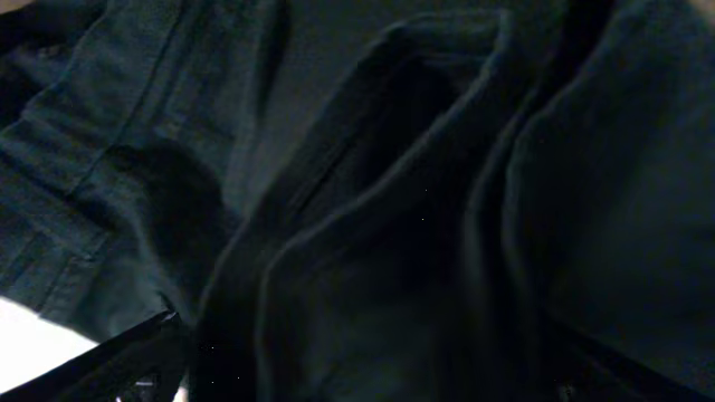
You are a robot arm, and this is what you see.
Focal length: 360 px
<question>In the approach direction, what's the distance between the fingertips and the dark garment @ <199, 133>?</question>
<answer>0.099 m ahead.</answer>
<question>I need to center on the dark garment @ <199, 133>. Shift left or right?</question>
<answer>Should be left.</answer>
<question>Is the dark garment @ <199, 133> higher or lower than the gripper's aim point in the wrist camera, and by what distance?</question>
<answer>Should be 0.028 m up.</answer>
